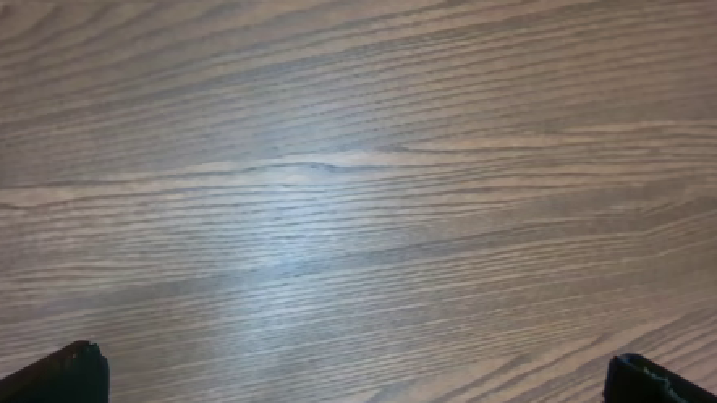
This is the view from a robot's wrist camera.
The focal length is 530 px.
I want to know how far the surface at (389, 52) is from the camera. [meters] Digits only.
0.399
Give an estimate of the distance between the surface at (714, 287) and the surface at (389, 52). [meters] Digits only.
0.335
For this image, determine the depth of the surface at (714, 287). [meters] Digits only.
0.439
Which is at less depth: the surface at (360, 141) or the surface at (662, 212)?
surface at (360, 141)
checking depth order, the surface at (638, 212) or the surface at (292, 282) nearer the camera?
surface at (292, 282)
